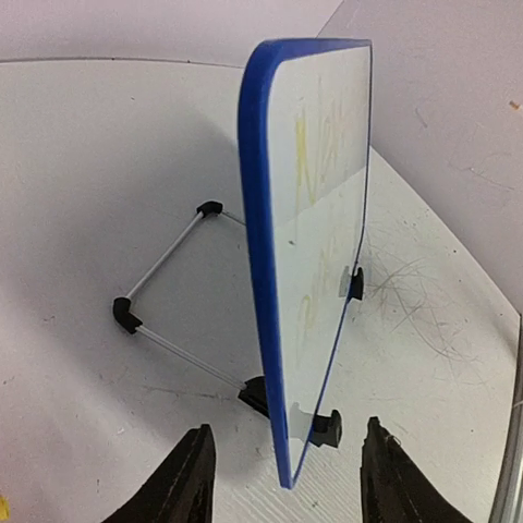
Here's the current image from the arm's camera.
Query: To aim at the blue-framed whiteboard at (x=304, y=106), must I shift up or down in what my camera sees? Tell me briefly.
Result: In the picture, up.
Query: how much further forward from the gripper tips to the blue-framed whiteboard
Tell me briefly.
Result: Still 55 mm.
